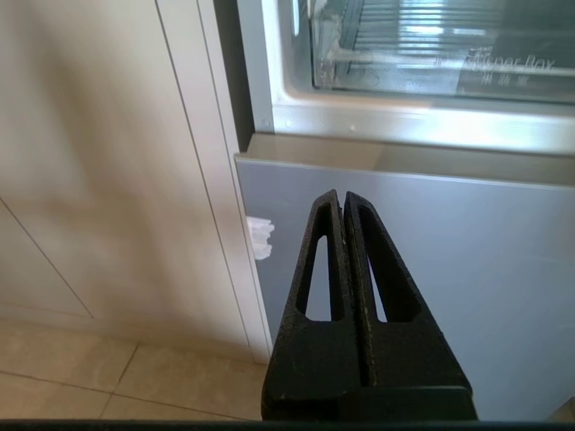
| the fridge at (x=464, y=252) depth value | 51 centimetres. |
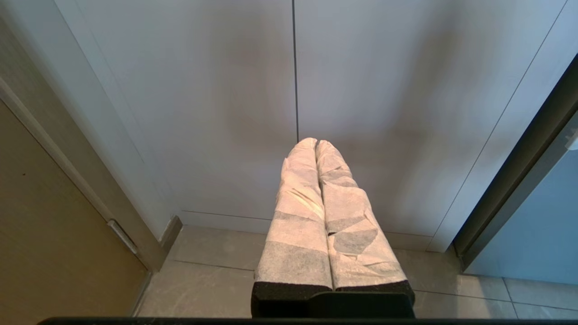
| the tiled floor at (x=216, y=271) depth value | 108 centimetres. |
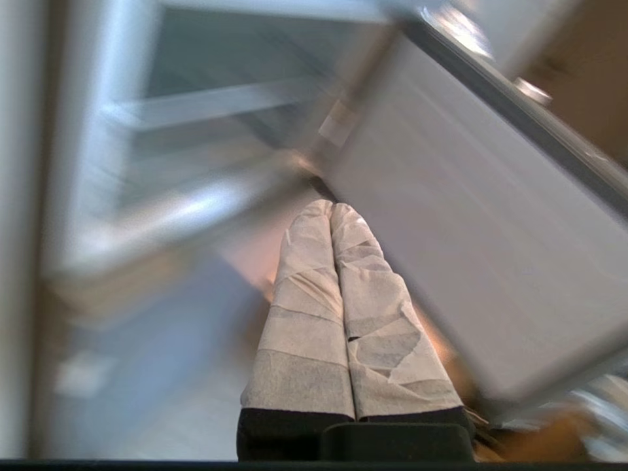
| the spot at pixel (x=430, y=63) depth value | 70 centimetres. |
